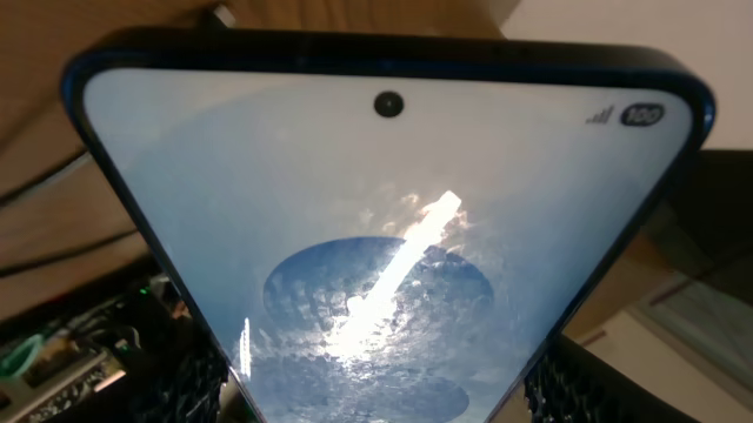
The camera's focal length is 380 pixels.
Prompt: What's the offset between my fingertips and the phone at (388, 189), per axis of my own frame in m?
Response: 0.002 to the right, 0.050 up, 0.019 back

